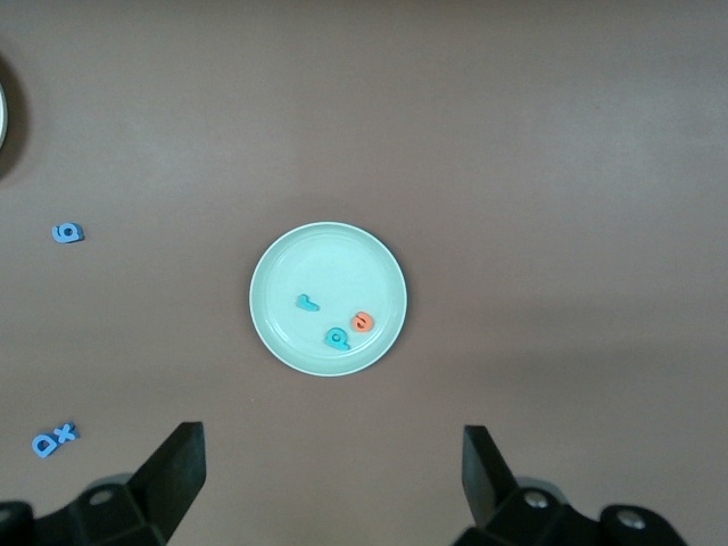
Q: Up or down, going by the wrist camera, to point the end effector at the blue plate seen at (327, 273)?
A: up
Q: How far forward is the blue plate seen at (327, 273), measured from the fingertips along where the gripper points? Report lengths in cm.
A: 41
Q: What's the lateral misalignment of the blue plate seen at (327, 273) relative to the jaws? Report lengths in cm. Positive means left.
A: 4
